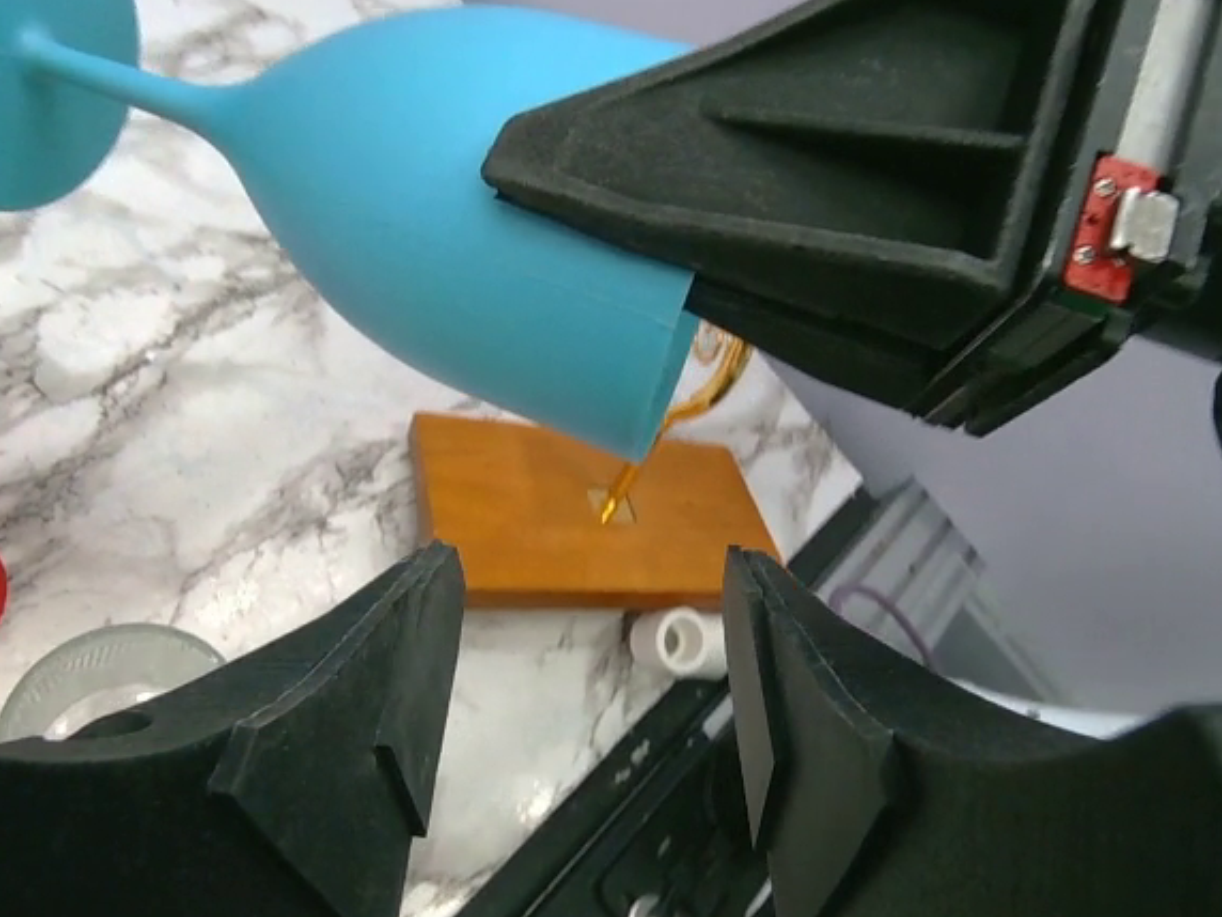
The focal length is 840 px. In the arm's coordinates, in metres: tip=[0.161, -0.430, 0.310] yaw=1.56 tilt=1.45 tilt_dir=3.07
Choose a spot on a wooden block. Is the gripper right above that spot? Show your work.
Wooden block: pixel (509, 494)
Spot straight below the gripper: (298, 816)
Gap right in the image ≈ 0.071 m
Gap up in the image ≈ 0.163 m
Image right, in the arm's axes = (cos(yaw), sin(yaw)) = (cos(1.56), sin(1.56)) = (0.011, 1.000)
Image up, in the arm's axes = (-sin(yaw), cos(yaw)) = (-1.000, 0.011)
Move = gap right × image right + gap up × image up = 0.071 × (0.011, 1.000) + 0.163 × (-1.000, 0.011) = (-0.162, 0.073) m
New position = tip + move = (0.161, -0.430) + (-0.162, 0.073) = (-0.001, -0.357) m
Length of the move = √((-0.162)² + 0.073²) = 0.178 m
Lined up (within 0.02 m)? 0.178 ≥ 0.02, so no
